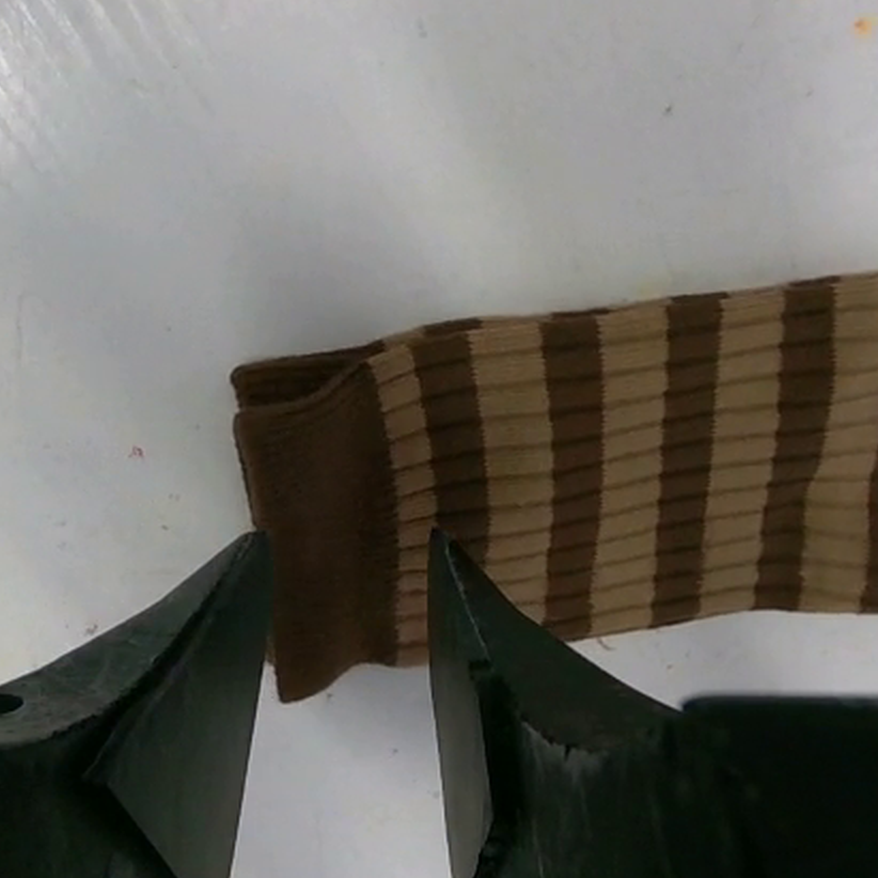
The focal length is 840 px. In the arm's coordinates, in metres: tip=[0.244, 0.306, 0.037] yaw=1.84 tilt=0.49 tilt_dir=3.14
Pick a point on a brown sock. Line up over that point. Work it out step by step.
Brown sock: pixel (821, 445)
Spot straight below the gripper: (337, 513)
Error right in the picture ≈ 0.106 m
Error up in the picture ≈ 0.005 m
Picture right, in the arm's axes = (cos(yaw), sin(yaw)) = (cos(1.84), sin(1.84)) = (-0.266, 0.964)
Picture up, in the arm's axes = (-sin(yaw), cos(yaw)) = (-0.964, -0.266)
Move = error right × picture right + error up × picture up = 0.106 × (-0.266, 0.964) + 0.005 × (-0.964, -0.266) = (-0.033, 0.101) m
New position = tip + move = (0.244, 0.306) + (-0.033, 0.101) = (0.211, 0.407) m
Length of the move = √((-0.033)² + 0.101²) = 0.106 m
Lined up already (within 0.02 m)? 0.106 ≥ 0.02, so no
